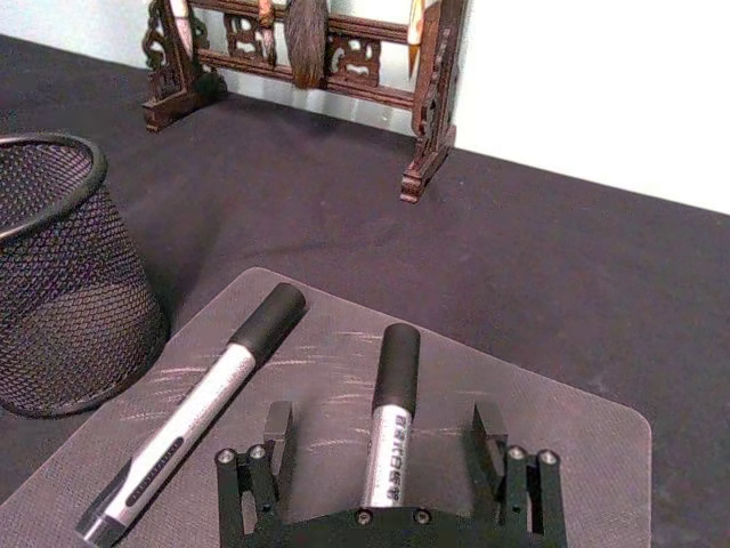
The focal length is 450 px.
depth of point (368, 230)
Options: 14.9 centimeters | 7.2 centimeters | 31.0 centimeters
31.0 centimeters
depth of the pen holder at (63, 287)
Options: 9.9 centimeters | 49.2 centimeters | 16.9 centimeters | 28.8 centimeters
16.9 centimeters
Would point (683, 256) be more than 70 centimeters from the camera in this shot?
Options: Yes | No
No
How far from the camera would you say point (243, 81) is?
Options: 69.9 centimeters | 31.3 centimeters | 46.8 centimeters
46.8 centimeters
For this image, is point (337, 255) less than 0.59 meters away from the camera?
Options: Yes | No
Yes
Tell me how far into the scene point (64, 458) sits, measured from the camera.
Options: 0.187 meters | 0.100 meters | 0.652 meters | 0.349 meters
0.187 meters
